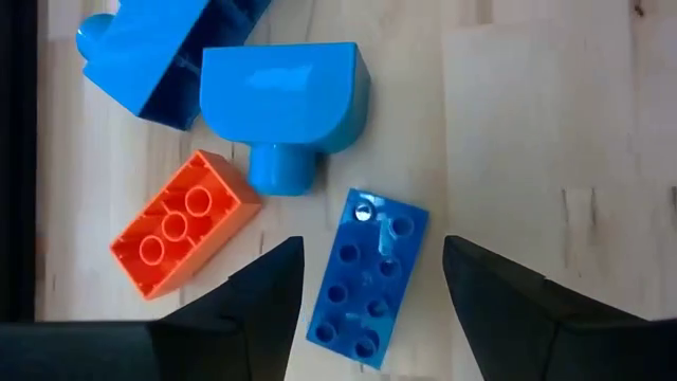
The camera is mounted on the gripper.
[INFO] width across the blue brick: 0.03 meters.
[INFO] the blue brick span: 0.06 meters.
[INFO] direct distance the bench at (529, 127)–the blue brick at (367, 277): 0.09 meters.
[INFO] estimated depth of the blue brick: 0.13 meters.
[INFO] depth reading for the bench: 0.14 meters.
